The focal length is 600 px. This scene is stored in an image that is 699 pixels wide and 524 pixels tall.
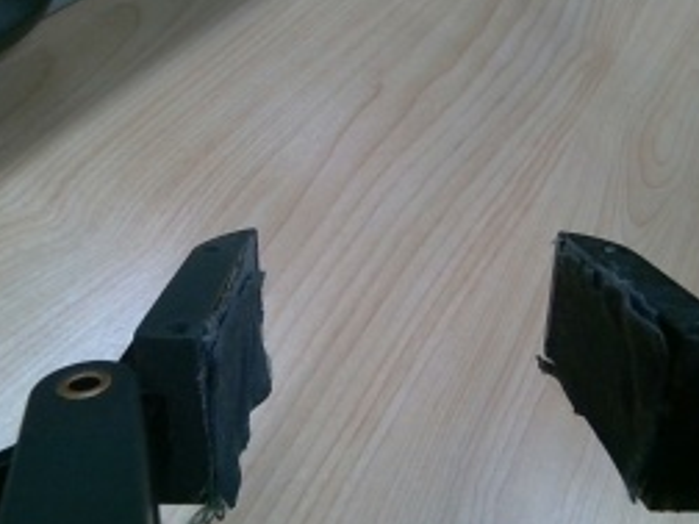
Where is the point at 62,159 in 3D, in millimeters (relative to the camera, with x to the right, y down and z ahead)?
(-94, -33, 196)

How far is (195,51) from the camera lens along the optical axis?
23.8cm

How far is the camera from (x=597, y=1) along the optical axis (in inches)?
14.34

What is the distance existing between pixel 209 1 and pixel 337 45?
0.186ft

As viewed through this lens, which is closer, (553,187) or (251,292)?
(251,292)

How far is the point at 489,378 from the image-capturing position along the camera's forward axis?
0.21m

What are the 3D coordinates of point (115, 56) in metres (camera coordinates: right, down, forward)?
(-0.087, -0.076, 0.223)

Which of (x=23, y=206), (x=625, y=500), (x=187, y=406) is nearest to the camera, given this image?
(x=187, y=406)

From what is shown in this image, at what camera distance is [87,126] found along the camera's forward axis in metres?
0.20

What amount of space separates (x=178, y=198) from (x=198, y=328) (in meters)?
0.14

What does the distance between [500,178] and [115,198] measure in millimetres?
156

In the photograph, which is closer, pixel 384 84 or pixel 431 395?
pixel 431 395

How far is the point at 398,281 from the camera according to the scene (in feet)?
0.71

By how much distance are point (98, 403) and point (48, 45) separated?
19.2 cm

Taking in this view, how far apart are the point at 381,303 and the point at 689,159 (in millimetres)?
210

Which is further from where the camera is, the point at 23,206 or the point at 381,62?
the point at 381,62

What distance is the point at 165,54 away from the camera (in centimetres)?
23.2

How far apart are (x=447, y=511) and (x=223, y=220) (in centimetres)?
11.8

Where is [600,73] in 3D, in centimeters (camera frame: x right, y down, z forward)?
(13.6, -10.2, 32.7)

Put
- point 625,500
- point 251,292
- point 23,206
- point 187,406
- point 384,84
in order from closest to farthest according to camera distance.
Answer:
point 187,406, point 251,292, point 23,206, point 625,500, point 384,84

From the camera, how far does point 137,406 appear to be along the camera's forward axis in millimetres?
67

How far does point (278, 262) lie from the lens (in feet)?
0.67

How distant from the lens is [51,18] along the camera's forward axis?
0.727 ft
